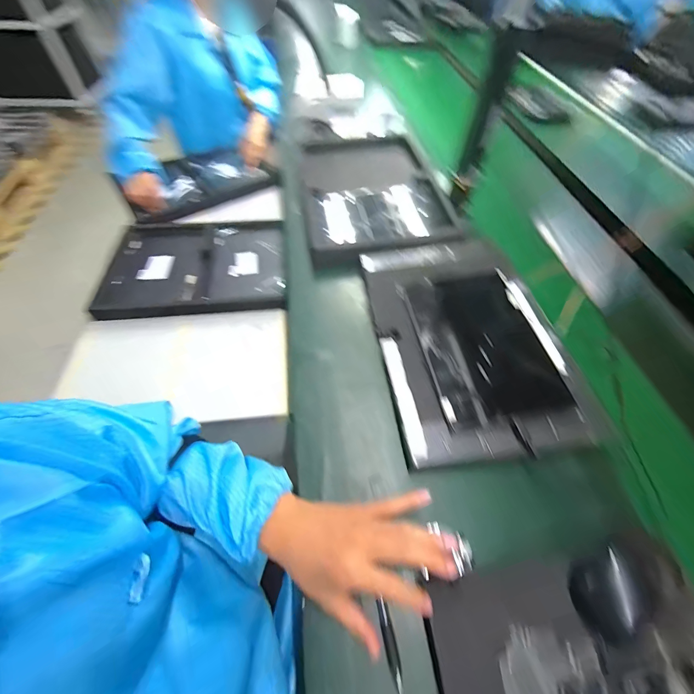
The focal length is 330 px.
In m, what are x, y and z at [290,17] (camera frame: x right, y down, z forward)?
(-0.199, -1.153, 1.149)

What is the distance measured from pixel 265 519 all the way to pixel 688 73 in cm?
223.2

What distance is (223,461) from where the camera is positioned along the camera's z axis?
0.382 m

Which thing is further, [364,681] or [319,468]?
[319,468]

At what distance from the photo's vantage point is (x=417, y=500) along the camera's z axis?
342 millimetres

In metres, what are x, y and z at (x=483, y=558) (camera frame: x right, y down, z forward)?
(0.148, 0.230, 0.356)

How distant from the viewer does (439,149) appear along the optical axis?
68.08 inches

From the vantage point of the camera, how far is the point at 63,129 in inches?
77.12

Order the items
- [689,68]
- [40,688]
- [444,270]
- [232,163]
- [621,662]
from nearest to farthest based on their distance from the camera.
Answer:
1. [40,688]
2. [621,662]
3. [444,270]
4. [232,163]
5. [689,68]

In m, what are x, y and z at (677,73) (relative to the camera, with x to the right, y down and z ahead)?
(1.373, -1.138, 1.364)

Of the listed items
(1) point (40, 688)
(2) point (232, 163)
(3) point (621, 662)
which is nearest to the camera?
(1) point (40, 688)

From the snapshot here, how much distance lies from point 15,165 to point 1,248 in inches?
22.92

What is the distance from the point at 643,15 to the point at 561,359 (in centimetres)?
189.5

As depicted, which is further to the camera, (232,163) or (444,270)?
(232,163)

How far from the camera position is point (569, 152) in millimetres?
970

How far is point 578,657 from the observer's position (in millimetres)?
293

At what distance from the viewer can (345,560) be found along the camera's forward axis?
310 millimetres

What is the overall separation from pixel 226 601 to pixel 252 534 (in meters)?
0.122

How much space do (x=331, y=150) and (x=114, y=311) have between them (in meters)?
0.635

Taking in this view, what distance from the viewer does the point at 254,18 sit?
1044 millimetres

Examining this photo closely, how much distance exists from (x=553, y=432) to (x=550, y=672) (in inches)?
9.01

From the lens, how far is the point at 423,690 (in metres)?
0.299

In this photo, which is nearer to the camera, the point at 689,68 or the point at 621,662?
the point at 621,662
